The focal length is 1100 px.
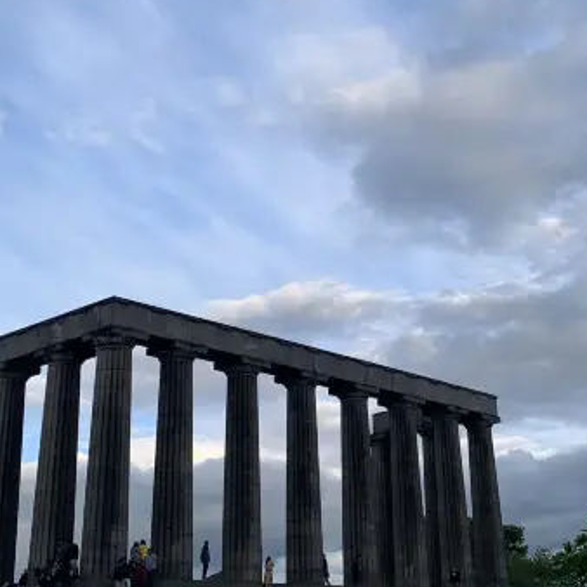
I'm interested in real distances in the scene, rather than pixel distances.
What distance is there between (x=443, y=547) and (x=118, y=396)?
83.0 ft

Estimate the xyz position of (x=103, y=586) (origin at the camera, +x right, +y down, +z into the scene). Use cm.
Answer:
(-718, 1111, 4218)

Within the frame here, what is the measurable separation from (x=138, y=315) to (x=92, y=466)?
22.1 ft

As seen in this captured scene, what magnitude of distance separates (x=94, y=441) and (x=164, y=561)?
19.2ft

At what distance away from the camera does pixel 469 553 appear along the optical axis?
205 feet

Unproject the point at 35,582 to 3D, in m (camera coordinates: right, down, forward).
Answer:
(-10.46, 11.79, 45.46)

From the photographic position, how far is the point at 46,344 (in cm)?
5032

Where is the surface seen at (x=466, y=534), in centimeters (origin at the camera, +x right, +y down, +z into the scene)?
(989, 1380, 6234)

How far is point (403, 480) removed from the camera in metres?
59.8

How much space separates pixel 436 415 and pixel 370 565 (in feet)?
39.4

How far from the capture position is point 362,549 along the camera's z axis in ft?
182

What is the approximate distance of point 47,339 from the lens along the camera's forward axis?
1983 inches

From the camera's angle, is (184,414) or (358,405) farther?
(358,405)

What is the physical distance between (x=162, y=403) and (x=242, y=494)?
539 centimetres

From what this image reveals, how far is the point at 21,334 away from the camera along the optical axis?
171 feet

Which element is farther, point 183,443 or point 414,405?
point 414,405

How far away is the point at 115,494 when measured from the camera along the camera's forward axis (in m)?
45.1

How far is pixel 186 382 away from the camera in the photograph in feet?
160

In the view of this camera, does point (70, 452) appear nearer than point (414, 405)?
Yes

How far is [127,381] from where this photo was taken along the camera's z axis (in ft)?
153

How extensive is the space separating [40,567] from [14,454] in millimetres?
7863
